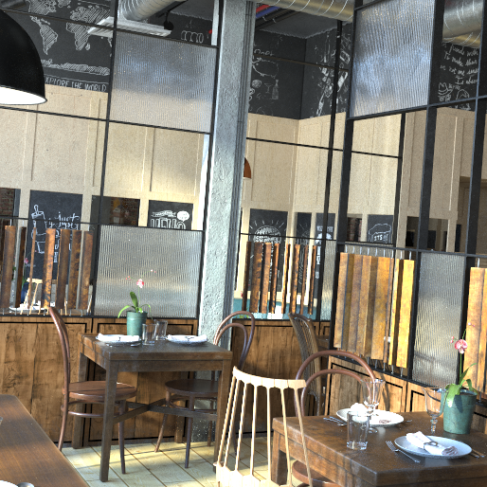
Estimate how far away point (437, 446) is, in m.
2.938
